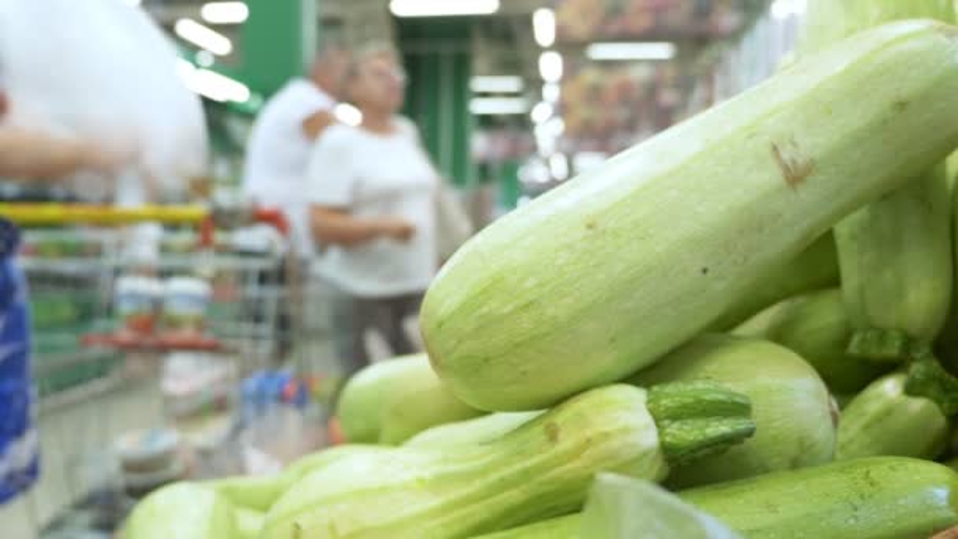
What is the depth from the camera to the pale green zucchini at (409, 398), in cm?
75.0
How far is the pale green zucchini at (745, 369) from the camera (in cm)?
49.2
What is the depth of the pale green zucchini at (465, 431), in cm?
59.5
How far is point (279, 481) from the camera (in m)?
0.757
